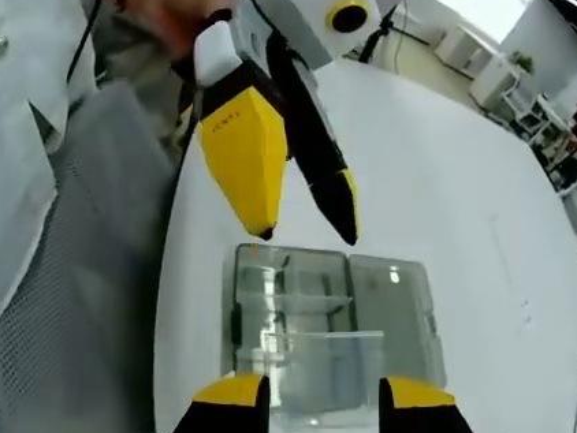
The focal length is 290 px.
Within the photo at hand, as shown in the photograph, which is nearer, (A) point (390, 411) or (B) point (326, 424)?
(A) point (390, 411)

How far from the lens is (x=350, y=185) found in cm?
19.3

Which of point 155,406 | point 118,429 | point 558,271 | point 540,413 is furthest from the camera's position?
point 558,271

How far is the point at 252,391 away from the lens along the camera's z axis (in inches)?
3.41

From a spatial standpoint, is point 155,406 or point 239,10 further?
point 155,406

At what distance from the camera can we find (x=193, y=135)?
1.303ft

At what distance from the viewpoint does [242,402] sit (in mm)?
79

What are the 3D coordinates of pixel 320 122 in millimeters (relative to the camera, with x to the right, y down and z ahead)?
(20, -62, 183)

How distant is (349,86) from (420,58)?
12.346ft

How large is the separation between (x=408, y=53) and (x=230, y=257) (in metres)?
4.064

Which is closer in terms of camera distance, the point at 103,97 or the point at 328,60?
the point at 328,60

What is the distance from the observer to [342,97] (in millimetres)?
563

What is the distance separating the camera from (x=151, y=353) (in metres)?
0.242

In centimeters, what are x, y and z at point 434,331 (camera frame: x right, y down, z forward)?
(16.8, 13.2, 28.7)

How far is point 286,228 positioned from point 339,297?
0.382 feet

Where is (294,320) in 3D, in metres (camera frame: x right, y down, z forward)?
(0.005, 0.108, 0.288)

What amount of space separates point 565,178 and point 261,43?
12.872 feet

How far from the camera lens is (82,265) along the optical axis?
0.199 m

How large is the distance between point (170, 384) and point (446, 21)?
5.352 meters

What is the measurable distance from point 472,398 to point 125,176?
19.62 inches

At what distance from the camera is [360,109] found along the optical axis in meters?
0.554

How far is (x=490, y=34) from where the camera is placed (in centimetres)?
333.4

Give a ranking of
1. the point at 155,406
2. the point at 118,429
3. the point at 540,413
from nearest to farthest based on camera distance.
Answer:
the point at 118,429 → the point at 155,406 → the point at 540,413
